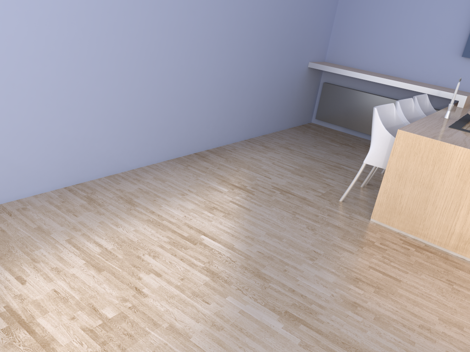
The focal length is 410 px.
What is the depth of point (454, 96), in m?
3.39
